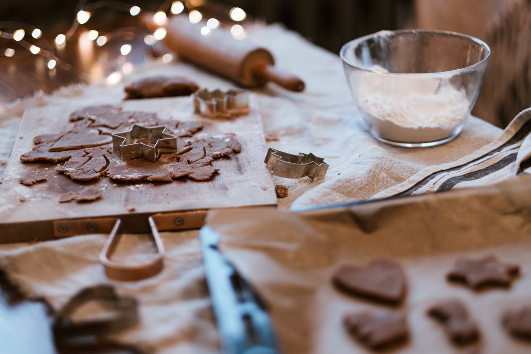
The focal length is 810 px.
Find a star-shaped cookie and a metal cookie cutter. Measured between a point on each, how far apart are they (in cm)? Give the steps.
Star-shaped cookie: pixel (483, 272), depth ≈ 72.4 cm
Metal cookie cutter: pixel (95, 325), depth ≈ 72.3 cm
Difference in the image plane ≈ 35.1 cm
Depth difference = 72.4 − 72.3 = 0.1 cm
Distance = √(difference in the image plane² + depth difference²) = √(35.1² + 0.1²) = 35.1 cm
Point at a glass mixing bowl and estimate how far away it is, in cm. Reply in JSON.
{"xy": [415, 83], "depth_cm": 93.9}
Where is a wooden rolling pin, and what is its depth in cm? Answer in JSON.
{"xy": [226, 54], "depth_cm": 123.4}
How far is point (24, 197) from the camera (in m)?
0.862
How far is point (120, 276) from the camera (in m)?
0.768
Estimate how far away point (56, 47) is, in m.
1.444
